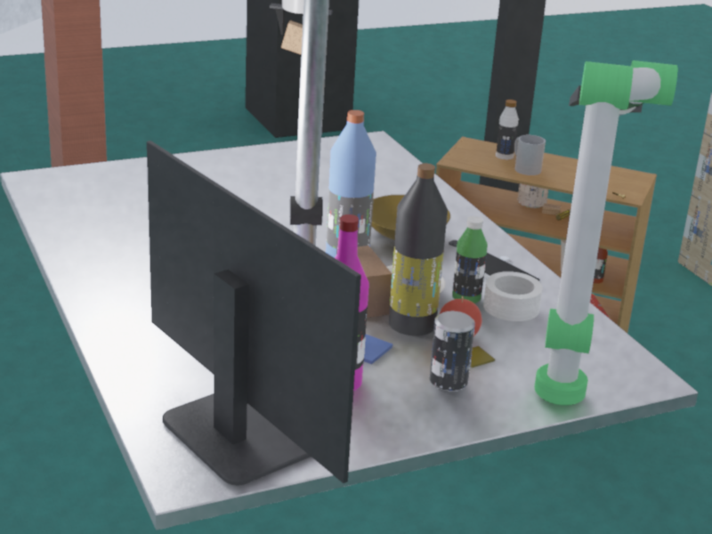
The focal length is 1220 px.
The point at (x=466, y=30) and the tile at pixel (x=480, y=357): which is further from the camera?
The point at (x=466, y=30)
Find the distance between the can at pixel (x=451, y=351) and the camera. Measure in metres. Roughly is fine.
2.0 m
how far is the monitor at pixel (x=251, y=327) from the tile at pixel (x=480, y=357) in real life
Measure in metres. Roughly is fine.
0.5 m
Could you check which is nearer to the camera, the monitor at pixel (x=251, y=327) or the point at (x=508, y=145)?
The monitor at pixel (x=251, y=327)
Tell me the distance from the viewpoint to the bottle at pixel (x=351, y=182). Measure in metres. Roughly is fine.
2.3 m
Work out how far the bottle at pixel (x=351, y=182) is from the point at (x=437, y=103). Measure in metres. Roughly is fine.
3.8 m
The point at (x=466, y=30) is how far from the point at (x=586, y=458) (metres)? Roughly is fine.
4.2 m
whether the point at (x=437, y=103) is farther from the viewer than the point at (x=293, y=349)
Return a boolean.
True
